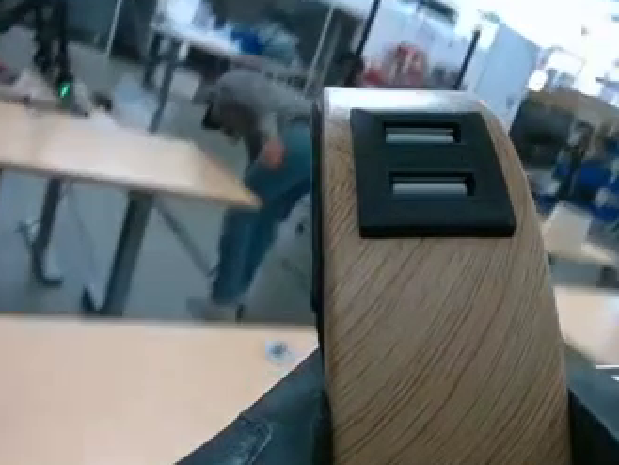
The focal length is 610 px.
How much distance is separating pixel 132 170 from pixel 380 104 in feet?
7.147

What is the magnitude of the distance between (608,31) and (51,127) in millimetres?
4287

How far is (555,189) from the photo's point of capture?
469.2 cm

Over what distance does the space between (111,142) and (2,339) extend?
5.127 feet

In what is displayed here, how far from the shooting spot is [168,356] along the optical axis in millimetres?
1142

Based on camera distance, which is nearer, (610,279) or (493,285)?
(493,285)

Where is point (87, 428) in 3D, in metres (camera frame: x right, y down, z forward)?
(-0.314, 0.281, 0.904)

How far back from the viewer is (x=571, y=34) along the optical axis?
4820 mm

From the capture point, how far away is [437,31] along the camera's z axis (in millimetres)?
4348

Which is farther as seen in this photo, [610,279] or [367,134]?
[610,279]

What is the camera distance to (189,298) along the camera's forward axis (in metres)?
3.056

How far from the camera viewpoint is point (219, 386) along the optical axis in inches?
43.07

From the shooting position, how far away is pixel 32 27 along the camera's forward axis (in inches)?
127.55

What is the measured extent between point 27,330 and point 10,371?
0.414ft

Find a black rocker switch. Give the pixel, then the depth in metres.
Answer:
(429, 174), 0.101 metres

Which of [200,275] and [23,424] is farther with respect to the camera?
[200,275]

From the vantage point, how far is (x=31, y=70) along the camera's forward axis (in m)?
3.124

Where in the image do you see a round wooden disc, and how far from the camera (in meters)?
(441,352), 0.083 meters

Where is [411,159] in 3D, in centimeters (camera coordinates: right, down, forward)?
(1.7, -1.2, 10.3)
